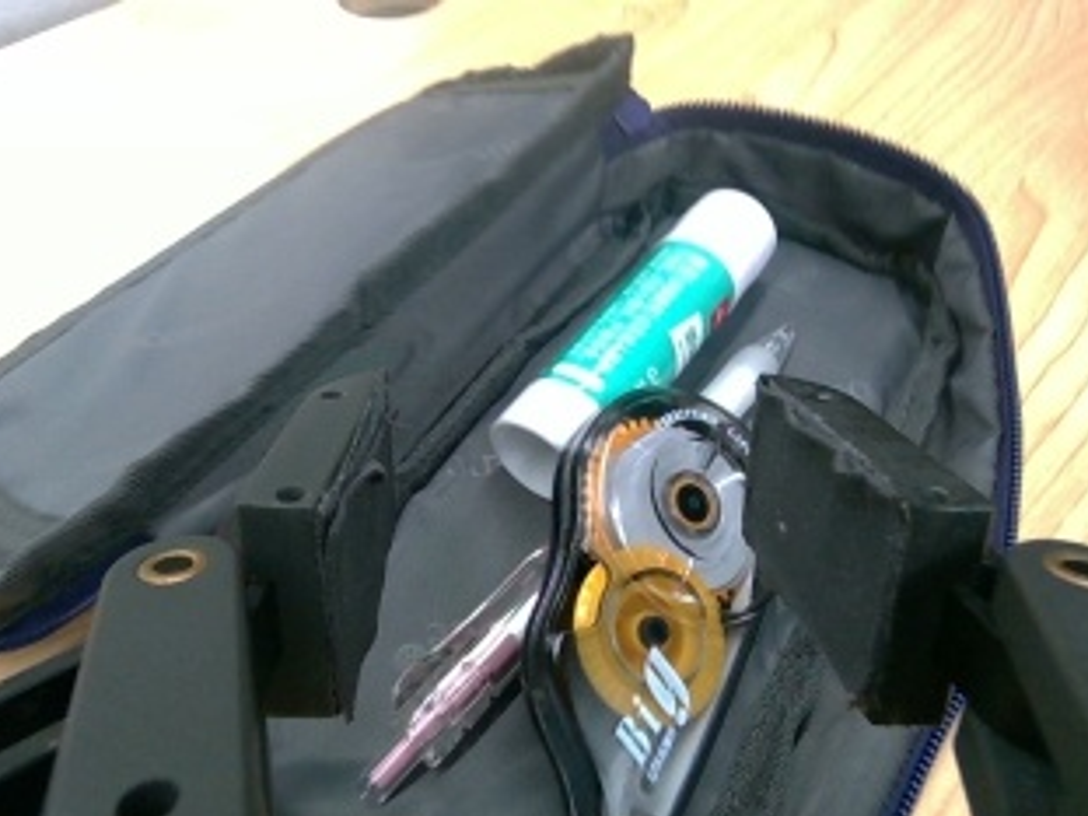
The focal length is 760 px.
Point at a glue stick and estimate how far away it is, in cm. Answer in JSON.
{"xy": [638, 341], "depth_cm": 17.4}
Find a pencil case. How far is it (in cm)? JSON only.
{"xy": [421, 257], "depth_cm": 17.2}
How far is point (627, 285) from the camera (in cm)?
18.6
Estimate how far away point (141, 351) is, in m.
0.167
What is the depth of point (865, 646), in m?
0.076
